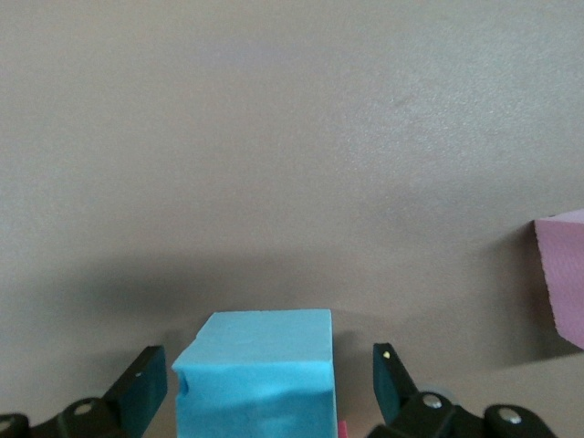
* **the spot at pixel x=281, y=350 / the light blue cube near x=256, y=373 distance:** 0.013 meters.
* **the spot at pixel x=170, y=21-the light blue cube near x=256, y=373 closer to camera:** The light blue cube near x=256, y=373.
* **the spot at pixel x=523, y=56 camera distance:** 0.168 meters.
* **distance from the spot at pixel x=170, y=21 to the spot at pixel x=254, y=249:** 0.125 meters.
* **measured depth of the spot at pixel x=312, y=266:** 0.182 meters.
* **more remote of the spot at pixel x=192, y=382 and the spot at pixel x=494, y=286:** The spot at pixel x=494, y=286.
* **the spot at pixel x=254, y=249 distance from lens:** 0.184 meters.
